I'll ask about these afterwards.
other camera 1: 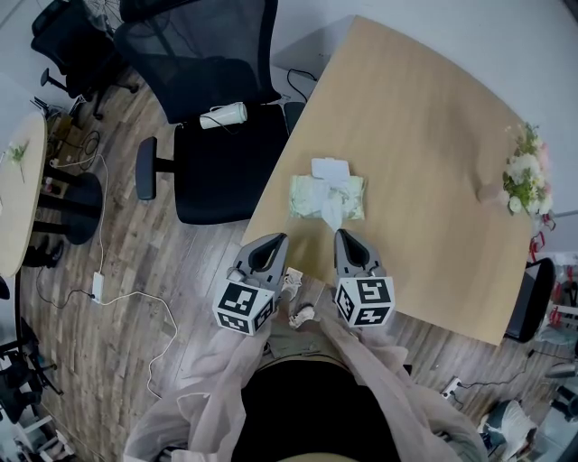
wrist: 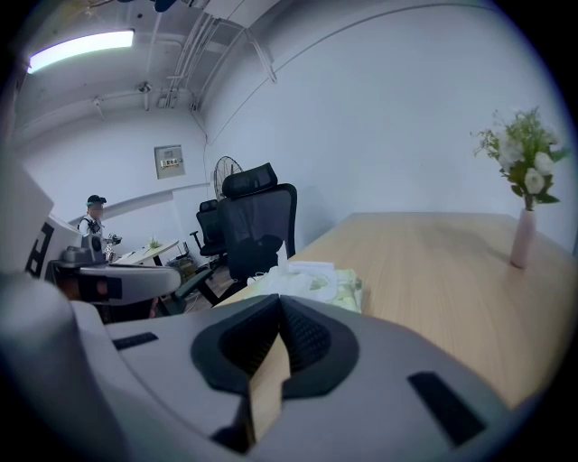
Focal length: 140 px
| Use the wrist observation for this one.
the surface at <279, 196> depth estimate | 75.2 cm |
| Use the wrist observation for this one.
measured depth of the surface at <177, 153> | 176.2 cm |
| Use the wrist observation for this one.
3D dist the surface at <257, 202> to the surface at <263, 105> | 108.3 cm |
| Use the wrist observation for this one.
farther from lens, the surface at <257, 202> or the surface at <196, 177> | The surface at <196, 177> |
